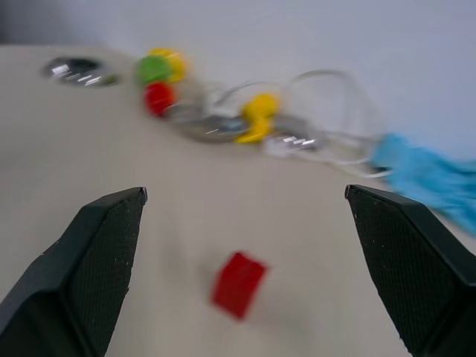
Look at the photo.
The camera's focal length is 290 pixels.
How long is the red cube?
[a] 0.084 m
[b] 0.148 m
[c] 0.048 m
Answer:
c
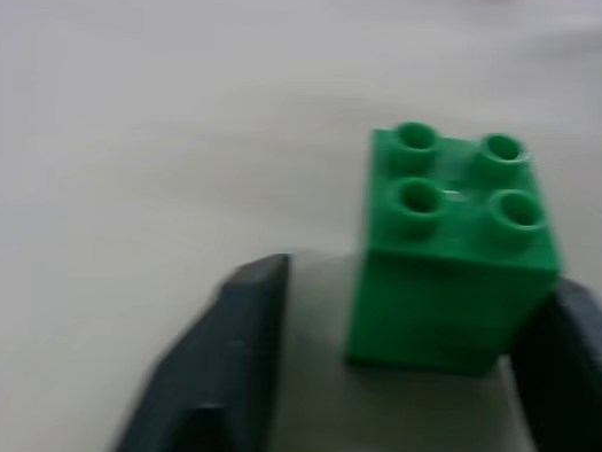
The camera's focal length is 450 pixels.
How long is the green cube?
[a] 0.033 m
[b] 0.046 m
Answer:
b
